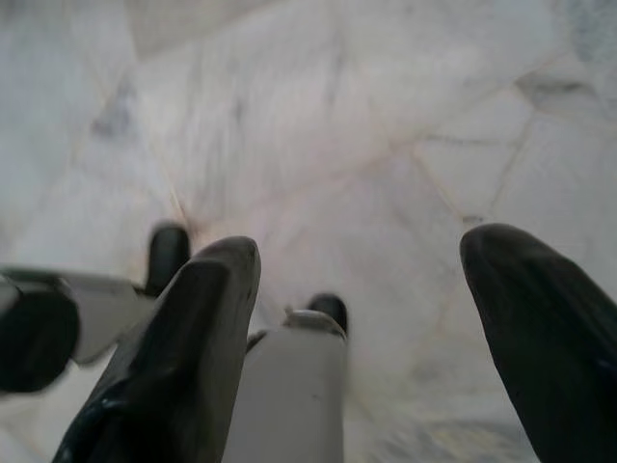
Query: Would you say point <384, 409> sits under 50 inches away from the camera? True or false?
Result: true
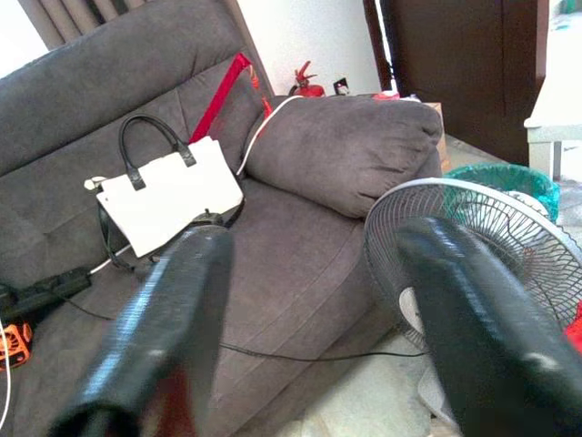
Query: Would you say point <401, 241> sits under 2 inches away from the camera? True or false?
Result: false
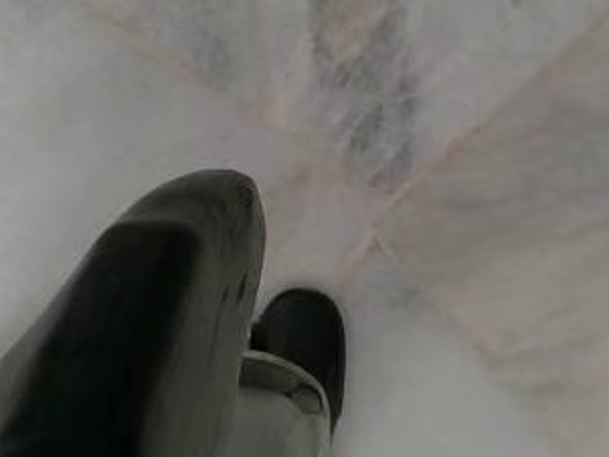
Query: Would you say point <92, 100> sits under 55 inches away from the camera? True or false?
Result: true
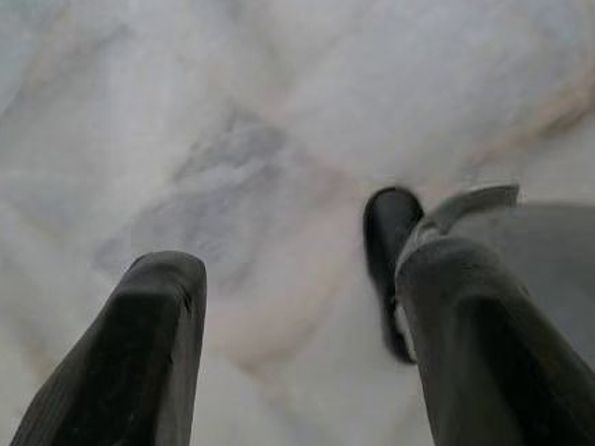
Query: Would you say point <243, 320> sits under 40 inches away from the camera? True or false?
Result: true
